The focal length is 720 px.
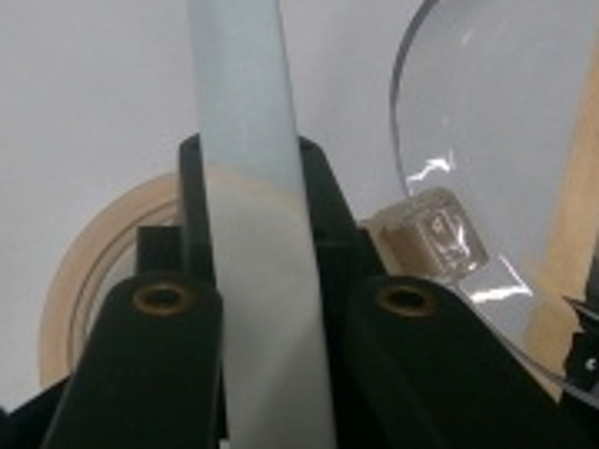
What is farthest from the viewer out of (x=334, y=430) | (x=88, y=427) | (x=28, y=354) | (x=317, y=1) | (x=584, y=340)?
(x=317, y=1)

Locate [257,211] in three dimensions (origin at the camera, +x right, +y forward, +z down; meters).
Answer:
(-0.005, 0.089, -0.002)

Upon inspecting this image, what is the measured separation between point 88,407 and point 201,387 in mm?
10

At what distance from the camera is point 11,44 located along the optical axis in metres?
0.244

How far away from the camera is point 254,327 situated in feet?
0.273

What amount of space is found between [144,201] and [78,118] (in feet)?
0.348

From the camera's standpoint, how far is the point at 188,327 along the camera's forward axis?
0.242 feet

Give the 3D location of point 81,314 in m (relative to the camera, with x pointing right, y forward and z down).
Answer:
(-0.047, 0.150, 0.019)

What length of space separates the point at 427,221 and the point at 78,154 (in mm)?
139

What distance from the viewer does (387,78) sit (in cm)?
27.8

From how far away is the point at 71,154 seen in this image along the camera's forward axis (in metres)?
0.244

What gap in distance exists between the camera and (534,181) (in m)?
0.285

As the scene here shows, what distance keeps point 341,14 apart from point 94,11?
0.092m

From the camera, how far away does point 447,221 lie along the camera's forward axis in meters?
0.154

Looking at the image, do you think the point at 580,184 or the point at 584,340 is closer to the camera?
the point at 584,340

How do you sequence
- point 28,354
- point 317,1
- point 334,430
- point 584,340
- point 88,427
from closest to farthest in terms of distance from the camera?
1. point 88,427
2. point 334,430
3. point 584,340
4. point 28,354
5. point 317,1

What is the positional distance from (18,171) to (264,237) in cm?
17.9

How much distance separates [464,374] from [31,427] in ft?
0.135

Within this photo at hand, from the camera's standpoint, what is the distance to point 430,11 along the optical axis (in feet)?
0.390

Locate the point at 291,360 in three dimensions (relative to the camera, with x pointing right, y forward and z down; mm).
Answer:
(-1, 82, 15)

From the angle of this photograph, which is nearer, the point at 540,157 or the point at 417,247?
the point at 417,247

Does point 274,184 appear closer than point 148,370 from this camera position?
No

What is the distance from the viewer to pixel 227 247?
0.286 feet
